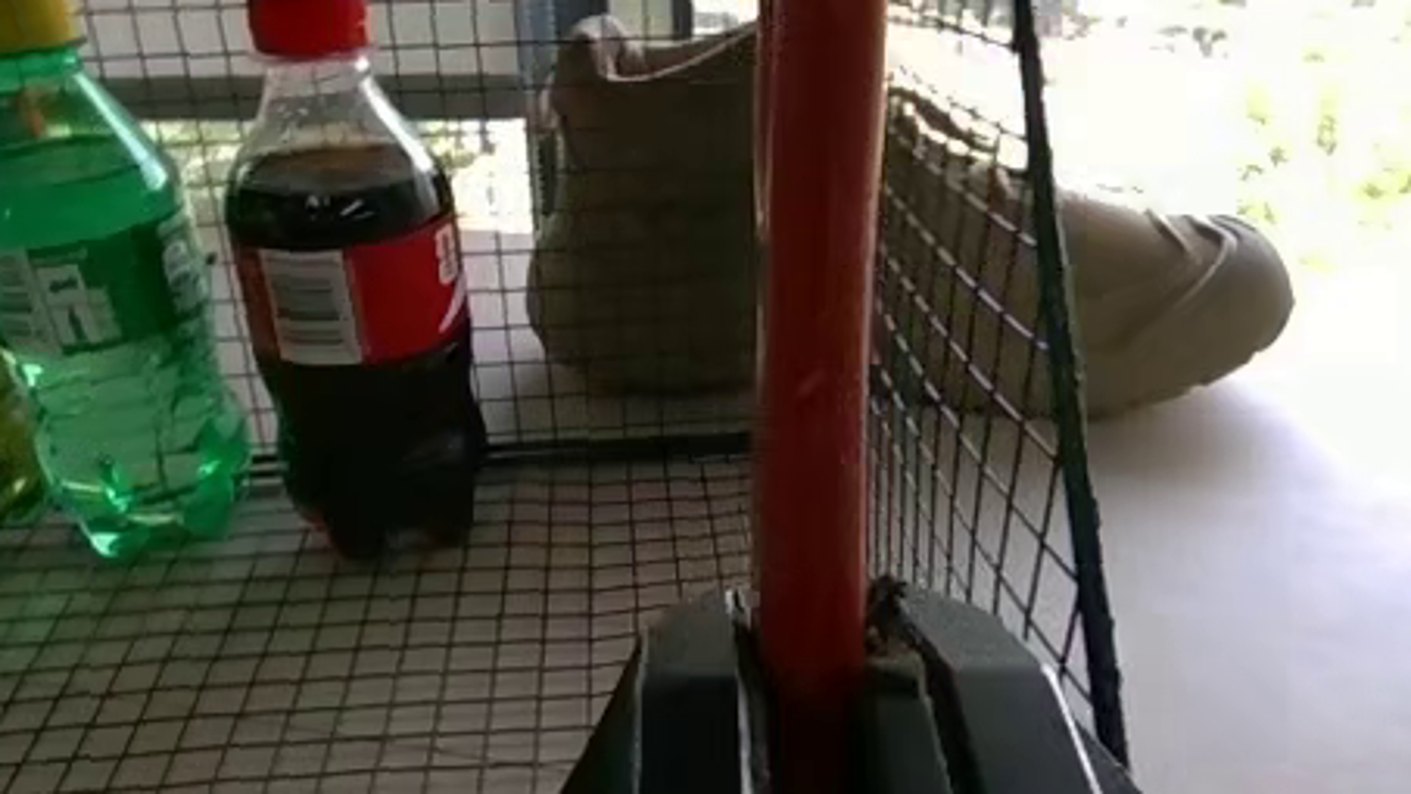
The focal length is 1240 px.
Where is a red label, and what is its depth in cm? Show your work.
Pixel: (372, 303)
Endpoints: (247, 309), (464, 283)
Apparent size = sqrt((464 - 247)^2 + (309 - 283)^2) = 219 px
Real size ≈ 5.7 cm
Distance = focal length * real size / apparent size = 1240 * 5.7 / 219 = 32.3 cm
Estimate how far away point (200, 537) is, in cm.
37.3
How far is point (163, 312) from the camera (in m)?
0.339
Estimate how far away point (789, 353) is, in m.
0.079
